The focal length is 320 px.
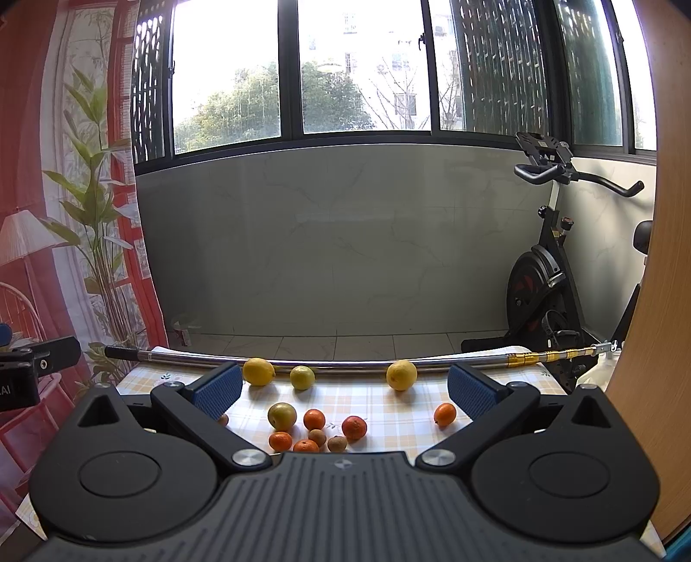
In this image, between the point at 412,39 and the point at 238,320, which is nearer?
the point at 412,39

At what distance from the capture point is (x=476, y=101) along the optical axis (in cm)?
142.6

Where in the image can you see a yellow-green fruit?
(282, 415)

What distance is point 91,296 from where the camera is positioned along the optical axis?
785 mm

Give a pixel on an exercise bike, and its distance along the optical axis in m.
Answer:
(544, 277), 1.105 m

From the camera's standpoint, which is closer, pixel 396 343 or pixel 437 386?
pixel 437 386

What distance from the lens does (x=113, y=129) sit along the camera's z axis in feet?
2.571

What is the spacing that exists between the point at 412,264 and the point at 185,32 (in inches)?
75.97

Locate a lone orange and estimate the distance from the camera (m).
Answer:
[445, 414], 0.463 m

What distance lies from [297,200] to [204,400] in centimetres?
148.1

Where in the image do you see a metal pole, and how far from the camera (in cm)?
(346, 366), 62.3 cm

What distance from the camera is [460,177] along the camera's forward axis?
140.0 centimetres

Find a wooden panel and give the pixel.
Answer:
(665, 303)

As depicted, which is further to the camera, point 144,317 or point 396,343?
point 396,343

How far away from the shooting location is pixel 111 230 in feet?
2.793

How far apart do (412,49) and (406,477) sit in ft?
5.923

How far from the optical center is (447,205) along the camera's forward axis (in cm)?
145.2

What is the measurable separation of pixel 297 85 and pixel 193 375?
146.6 centimetres

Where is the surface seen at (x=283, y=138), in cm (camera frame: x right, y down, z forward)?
(-31.1, -76.2, 153.2)

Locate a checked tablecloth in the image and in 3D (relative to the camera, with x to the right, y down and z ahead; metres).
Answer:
[389, 402], at (0.082, 0.208, 0.543)

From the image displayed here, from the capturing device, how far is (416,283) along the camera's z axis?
1.600 metres

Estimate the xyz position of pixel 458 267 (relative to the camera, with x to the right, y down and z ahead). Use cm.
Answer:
(57.7, -9.1, 155.1)

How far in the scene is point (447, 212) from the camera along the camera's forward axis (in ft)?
4.797
